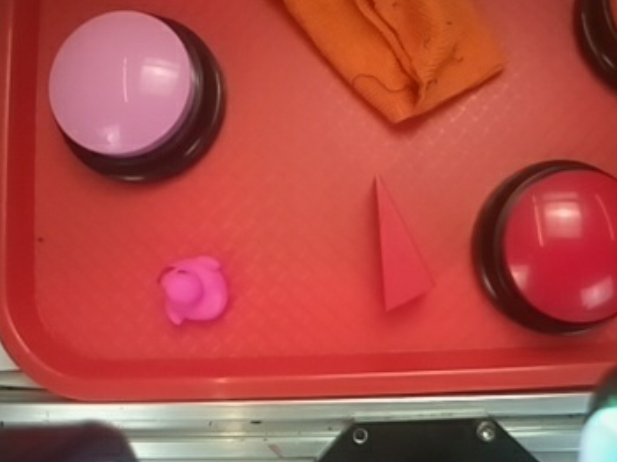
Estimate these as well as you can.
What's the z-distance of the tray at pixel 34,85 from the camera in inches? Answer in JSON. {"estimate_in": 12.4}
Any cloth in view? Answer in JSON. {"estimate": true}
